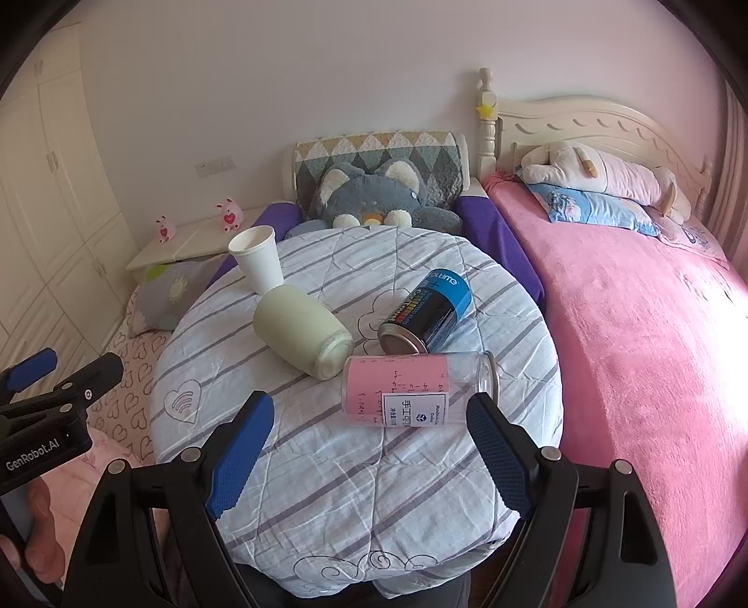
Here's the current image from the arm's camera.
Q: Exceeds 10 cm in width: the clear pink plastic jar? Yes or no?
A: No.
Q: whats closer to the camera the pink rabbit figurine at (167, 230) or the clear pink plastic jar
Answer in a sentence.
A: The clear pink plastic jar is closest.
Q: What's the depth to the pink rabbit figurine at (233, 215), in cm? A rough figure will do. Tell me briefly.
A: Somewhere near 121 cm.
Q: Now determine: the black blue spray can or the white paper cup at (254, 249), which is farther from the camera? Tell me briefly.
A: Farther: the white paper cup
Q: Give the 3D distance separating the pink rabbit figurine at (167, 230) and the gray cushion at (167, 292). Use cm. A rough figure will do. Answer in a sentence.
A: I'd say 57 cm.
